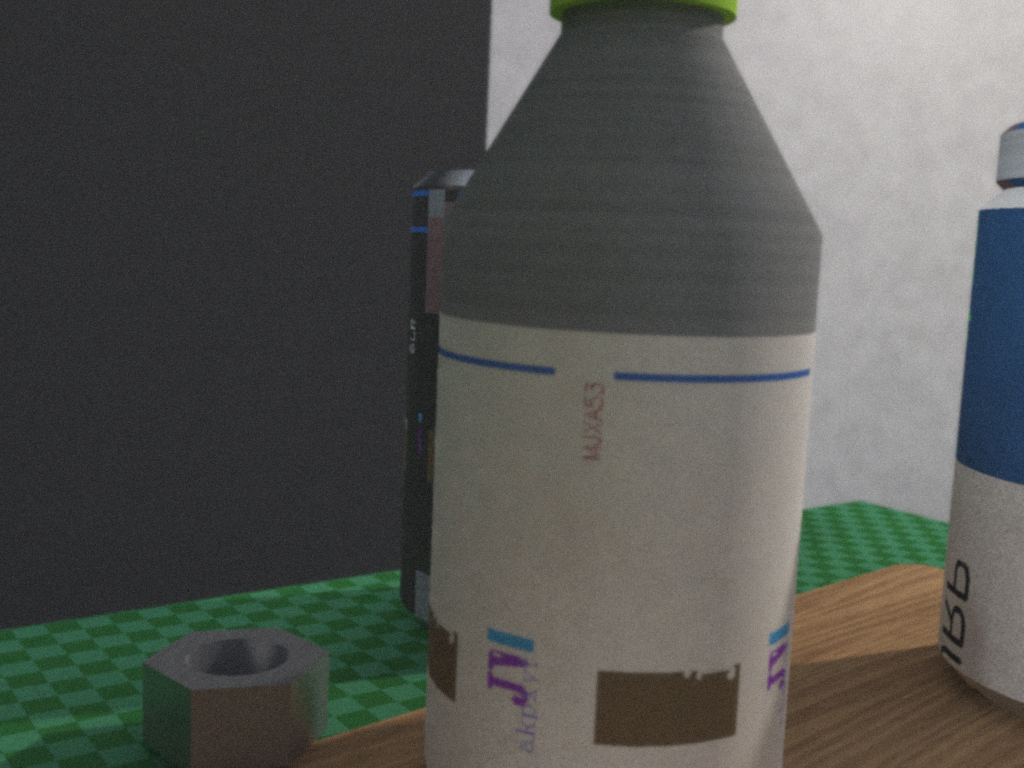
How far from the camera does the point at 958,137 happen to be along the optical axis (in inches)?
116.29

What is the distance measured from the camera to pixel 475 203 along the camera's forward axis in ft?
0.563

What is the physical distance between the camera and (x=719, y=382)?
0.161 m

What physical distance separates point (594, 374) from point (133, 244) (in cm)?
50.9

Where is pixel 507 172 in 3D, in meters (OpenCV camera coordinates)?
(-0.001, -0.032, 0.169)

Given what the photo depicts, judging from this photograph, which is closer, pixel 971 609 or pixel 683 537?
pixel 683 537

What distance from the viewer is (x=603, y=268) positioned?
6.22 inches

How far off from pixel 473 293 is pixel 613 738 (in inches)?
2.71

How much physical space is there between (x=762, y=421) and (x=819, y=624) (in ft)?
0.566

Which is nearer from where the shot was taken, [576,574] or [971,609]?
[576,574]

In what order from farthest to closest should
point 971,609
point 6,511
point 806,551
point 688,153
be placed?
point 6,511, point 806,551, point 971,609, point 688,153

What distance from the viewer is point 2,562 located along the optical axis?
59.7cm

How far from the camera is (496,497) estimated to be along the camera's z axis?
0.554ft

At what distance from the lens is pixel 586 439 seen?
161 mm

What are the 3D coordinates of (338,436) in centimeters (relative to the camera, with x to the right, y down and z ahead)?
(-10.7, 3.2, 70.1)

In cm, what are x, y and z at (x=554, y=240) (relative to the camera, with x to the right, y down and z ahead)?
(0.6, -2.0, 16.0)

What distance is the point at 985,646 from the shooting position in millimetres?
262

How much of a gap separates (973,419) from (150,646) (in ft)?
0.685

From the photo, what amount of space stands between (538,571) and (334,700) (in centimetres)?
11.1

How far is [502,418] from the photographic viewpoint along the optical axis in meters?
0.167

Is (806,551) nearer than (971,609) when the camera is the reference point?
No

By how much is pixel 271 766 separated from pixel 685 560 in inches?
4.06

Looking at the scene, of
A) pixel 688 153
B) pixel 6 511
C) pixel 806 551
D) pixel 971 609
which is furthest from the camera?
pixel 6 511
